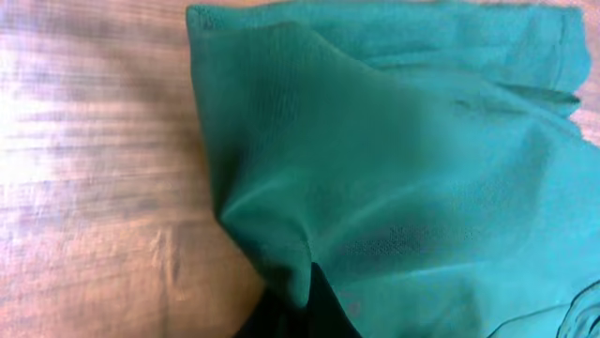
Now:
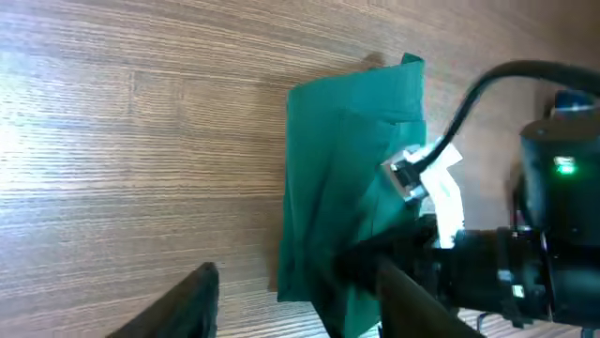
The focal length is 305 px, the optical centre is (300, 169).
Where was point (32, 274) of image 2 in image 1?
out of view
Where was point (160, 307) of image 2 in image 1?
on the gripper
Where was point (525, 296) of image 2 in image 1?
out of view
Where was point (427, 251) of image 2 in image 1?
moved
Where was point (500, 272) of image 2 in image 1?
out of view
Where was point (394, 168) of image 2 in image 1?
out of view
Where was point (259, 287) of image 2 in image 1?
out of view
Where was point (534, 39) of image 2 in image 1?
out of view
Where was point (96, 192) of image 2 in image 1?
out of view
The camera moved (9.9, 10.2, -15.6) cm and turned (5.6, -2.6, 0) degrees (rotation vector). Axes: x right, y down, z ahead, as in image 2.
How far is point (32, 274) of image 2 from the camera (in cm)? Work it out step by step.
Same point in image 1: out of view, so can't triangulate
Depth by eye ≈ 21.6 cm
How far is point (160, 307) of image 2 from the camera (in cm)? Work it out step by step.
Same point in image 1: it moves with the camera, so can't triangulate
Depth by eye ≈ 6.5 cm
